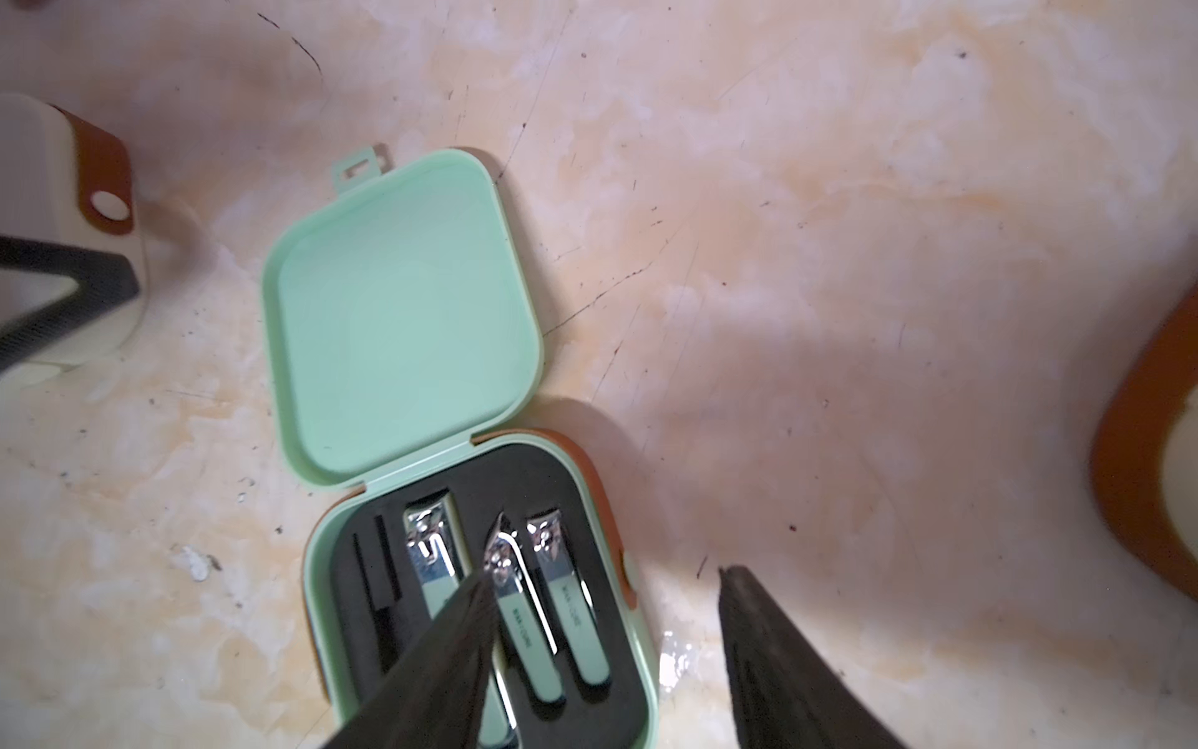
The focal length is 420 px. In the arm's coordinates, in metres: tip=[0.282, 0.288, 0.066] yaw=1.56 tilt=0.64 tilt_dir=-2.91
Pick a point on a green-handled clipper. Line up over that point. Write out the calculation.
Green-handled clipper: pixel (426, 518)
Spot straight below the gripper: (627, 549)
Offset right in the image ≈ -0.070 m
Offset up in the image ≈ 0.009 m
Image right, in the arm's axes = (cos(yaw), sin(yaw)) = (cos(1.56), sin(1.56)) = (0.011, 1.000)
Image up, in the arm's axes = (-sin(yaw), cos(yaw)) = (-1.000, 0.011)
Move = offset right × image right + offset up × image up = -0.070 × (0.011, 1.000) + 0.009 × (-1.000, 0.011) = (-0.010, -0.070) m
New position = tip + move = (0.282, 0.288) + (-0.010, -0.070) = (0.272, 0.218) m
Length of the move = √((-0.010)² + (-0.070)²) = 0.071 m
Lined up already (within 0.02 m)? 0.071 ≥ 0.02, so no
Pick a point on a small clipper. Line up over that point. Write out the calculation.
Small clipper: pixel (568, 594)
Spot straight below the gripper: (627, 549)
Offset right in the image ≈ -0.020 m
Offset up in the image ≈ -0.013 m
Image right, in the arm's axes = (cos(yaw), sin(yaw)) = (cos(1.56), sin(1.56)) = (0.011, 1.000)
Image up, in the arm's axes = (-sin(yaw), cos(yaw)) = (-1.000, 0.011)
Move = offset right × image right + offset up × image up = -0.020 × (0.011, 1.000) + (-0.013) × (-1.000, 0.011) = (0.013, -0.020) m
New position = tip + move = (0.282, 0.288) + (0.013, -0.020) = (0.295, 0.268) m
Length of the move = √(0.013² + (-0.020)²) = 0.024 m
Lined up already (within 0.02 m)? 0.024 ≥ 0.02, so no
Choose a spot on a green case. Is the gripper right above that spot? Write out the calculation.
Green case: pixel (405, 354)
Spot straight below the gripper: (627, 549)
Offset right in the image ≈ -0.090 m
Offset up in the image ≈ 0.067 m
Image right, in the arm's axes = (cos(yaw), sin(yaw)) = (cos(1.56), sin(1.56)) = (0.011, 1.000)
Image up, in the arm's axes = (-sin(yaw), cos(yaw)) = (-1.000, 0.011)
Move = offset right × image right + offset up × image up = -0.090 × (0.011, 1.000) + 0.067 × (-1.000, 0.011) = (-0.068, -0.089) m
New position = tip + move = (0.282, 0.288) + (-0.068, -0.089) = (0.214, 0.199) m
Length of the move = √((-0.068)² + (-0.089)²) = 0.112 m
Lined up (within 0.02 m)? 0.112 ≥ 0.02, so no
